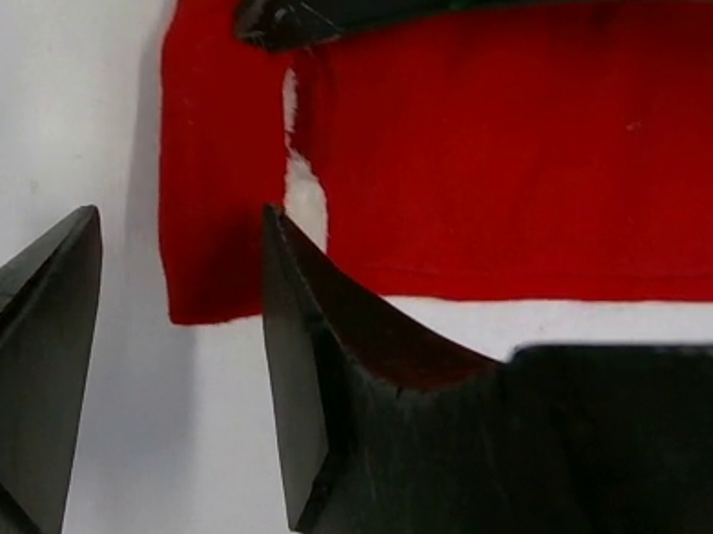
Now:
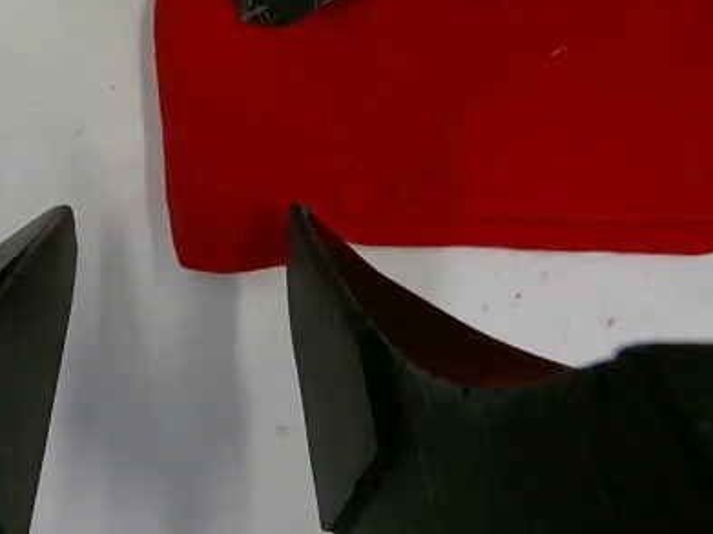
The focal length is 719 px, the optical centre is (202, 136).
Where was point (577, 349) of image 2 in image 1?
hidden
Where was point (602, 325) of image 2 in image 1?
hidden
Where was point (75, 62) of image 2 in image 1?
[118, 120]
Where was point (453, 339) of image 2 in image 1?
on the gripper
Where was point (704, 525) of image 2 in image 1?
on the gripper
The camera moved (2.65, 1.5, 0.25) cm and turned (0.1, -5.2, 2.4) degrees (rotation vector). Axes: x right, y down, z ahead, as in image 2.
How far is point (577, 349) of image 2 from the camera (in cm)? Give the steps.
Same point in image 1: hidden, so can't triangulate
Depth ≈ 21.0 cm
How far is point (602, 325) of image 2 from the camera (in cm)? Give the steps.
Same point in image 1: hidden, so can't triangulate
Depth ≈ 20.9 cm
